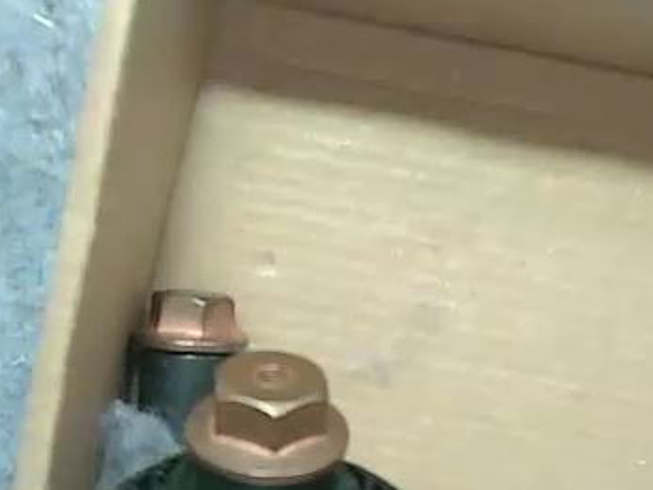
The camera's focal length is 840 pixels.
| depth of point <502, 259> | 16 centimeters. |
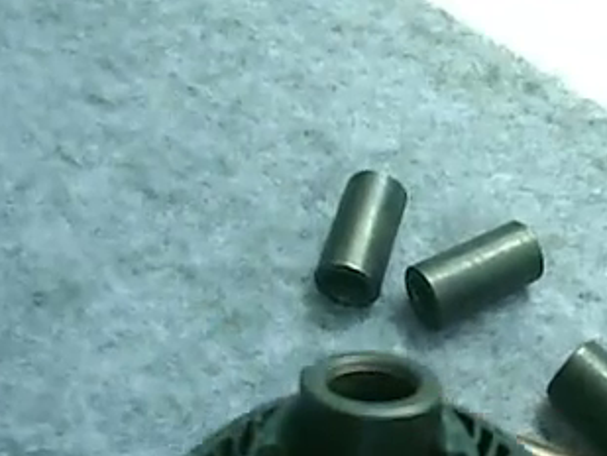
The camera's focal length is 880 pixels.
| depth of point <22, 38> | 30 centimeters. |
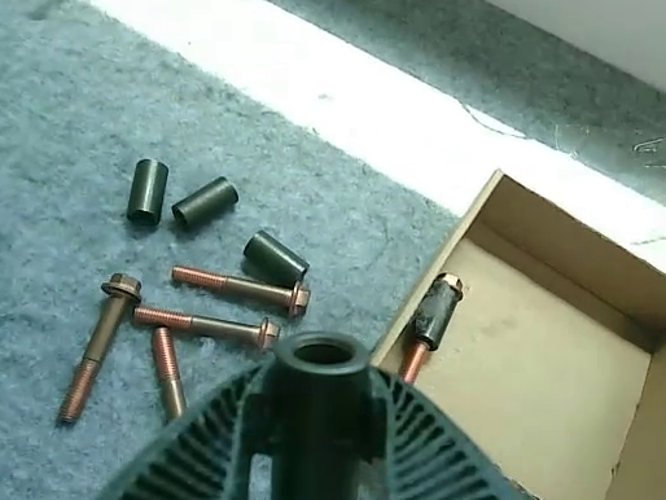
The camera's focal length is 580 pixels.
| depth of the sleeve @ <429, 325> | 31 centimeters. |
